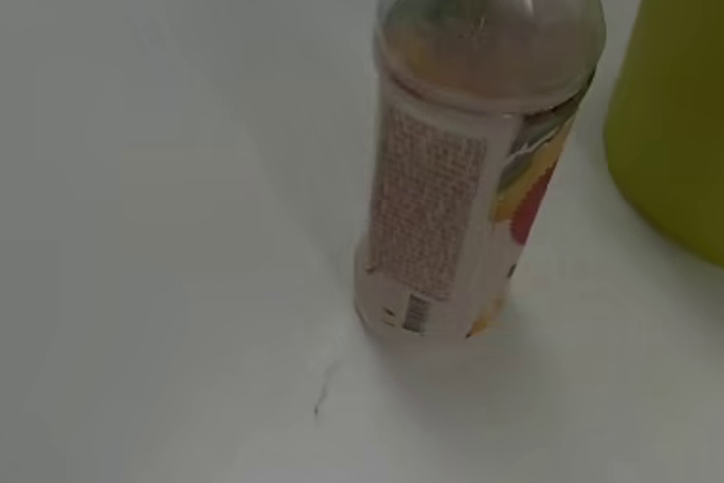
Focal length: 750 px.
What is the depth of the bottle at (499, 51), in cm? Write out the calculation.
Actual span ≈ 6.3 cm
Endpoints: (374, 41), (599, 60)
Span in pixels = √((599 - 374)² + (60 - 41)²) = 226 px
Distance = focal length · actual span / span in pixels = 750 · 6.3 / 226 = 20.9 cm
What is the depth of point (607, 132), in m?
0.391
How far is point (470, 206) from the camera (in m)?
0.238
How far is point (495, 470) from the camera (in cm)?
29.8
